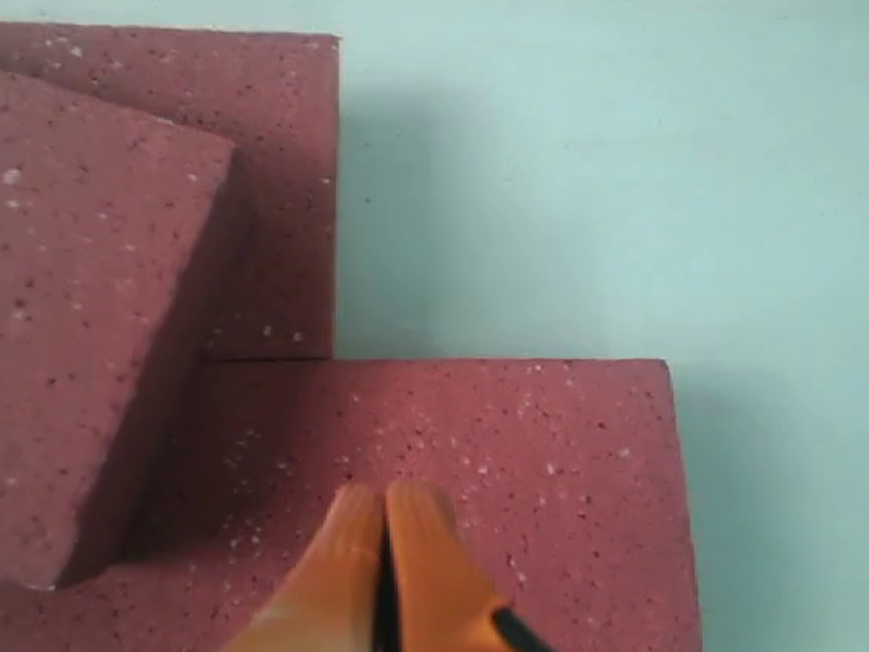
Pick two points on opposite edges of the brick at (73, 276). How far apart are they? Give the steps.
Physical size ≈ 11.8 cm
Opposite edges: (73, 94), (73, 575)
Size in pixels = 575 - 94 = 481 px
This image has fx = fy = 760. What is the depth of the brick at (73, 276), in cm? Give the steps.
Depth = focal length × physical size / size in pixels = 760 × 11.8 / 481 = 18.6 cm
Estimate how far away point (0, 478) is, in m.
0.170
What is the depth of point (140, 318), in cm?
18.2
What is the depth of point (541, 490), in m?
0.227
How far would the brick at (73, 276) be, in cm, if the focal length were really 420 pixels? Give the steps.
Depth = focal length × physical size / size in pixels = 420 × 11.8 / 481 = 10.3 cm
